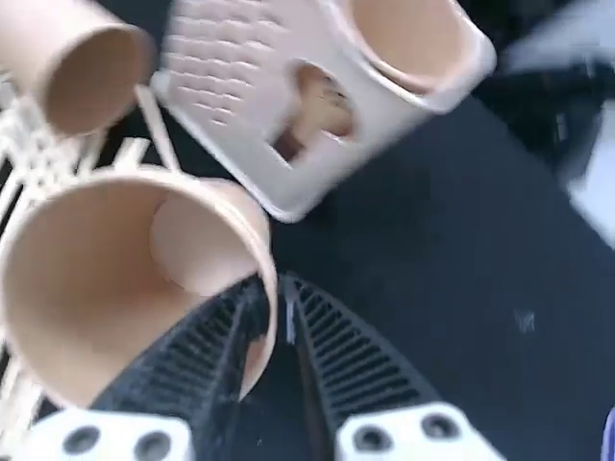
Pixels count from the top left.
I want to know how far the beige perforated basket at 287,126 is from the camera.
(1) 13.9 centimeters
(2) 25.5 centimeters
2
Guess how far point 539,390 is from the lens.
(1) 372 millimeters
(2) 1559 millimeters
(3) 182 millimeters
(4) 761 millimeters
1
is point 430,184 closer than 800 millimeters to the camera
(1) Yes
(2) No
1
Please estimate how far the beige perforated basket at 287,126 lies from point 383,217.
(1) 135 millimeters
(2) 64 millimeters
1
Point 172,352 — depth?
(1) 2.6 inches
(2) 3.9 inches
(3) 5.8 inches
2
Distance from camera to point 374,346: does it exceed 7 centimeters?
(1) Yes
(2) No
1
